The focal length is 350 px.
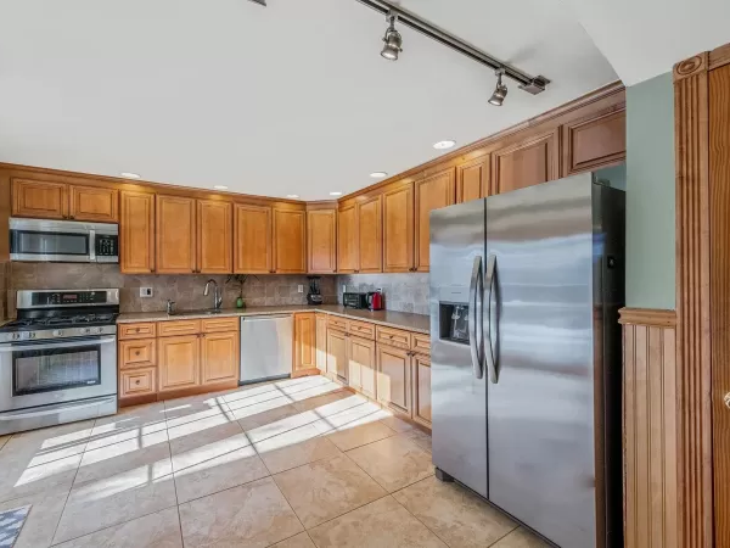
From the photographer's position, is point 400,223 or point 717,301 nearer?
point 717,301

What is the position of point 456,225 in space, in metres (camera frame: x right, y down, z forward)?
(0.54, -0.29, 2.14)

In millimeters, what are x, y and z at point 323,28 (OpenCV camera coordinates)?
(-173, -970, 1385)

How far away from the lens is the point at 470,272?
6.76 ft

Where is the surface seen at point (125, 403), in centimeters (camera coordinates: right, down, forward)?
(-237, 128, 333)

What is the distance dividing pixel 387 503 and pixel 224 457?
4.01 ft

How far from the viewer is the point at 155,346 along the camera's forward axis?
347 cm

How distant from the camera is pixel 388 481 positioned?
7.42ft

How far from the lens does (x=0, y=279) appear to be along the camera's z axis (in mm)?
3097

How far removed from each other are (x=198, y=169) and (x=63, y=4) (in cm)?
206

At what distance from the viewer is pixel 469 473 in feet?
6.82

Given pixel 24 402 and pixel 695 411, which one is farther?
pixel 24 402

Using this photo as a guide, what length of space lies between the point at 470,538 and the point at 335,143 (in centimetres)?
256

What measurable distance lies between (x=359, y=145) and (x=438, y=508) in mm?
2447

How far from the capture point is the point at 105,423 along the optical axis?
299 cm

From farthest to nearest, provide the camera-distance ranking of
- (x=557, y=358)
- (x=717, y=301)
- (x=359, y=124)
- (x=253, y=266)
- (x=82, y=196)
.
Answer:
1. (x=253, y=266)
2. (x=82, y=196)
3. (x=359, y=124)
4. (x=557, y=358)
5. (x=717, y=301)

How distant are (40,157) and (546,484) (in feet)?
14.0

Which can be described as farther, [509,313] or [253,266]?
[253,266]

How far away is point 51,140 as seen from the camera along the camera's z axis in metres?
2.45

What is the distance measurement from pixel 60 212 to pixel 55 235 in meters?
0.24

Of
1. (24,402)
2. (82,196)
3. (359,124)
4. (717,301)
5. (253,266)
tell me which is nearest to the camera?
(717,301)

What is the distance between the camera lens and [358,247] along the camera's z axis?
4.09m

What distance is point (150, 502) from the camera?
1.96 metres
